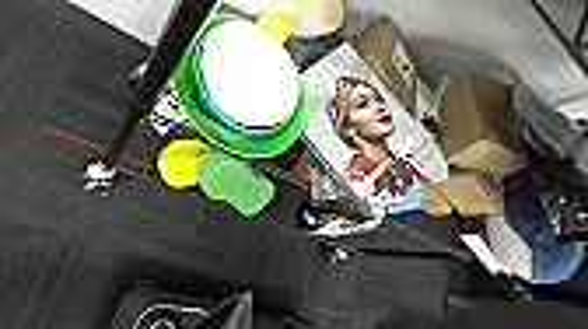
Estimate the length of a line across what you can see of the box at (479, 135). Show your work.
True size ≈ 18.4 cm
Edge pixels: (465, 77), (488, 169)
Size in pixels = √((488 - 465)² + (169 - 77)²) = 95 px
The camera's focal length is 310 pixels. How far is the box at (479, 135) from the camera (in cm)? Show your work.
Depth = focal length × true size / size in pixels = 310 × 18.4 / 95 = 60.0 cm
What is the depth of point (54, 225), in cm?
79.6
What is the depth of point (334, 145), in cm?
51.2
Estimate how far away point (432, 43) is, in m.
0.65
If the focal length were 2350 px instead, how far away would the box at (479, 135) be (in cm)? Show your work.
Depth = focal length × true size / size in pixels = 2350 × 18.4 / 95 = 455.2 cm
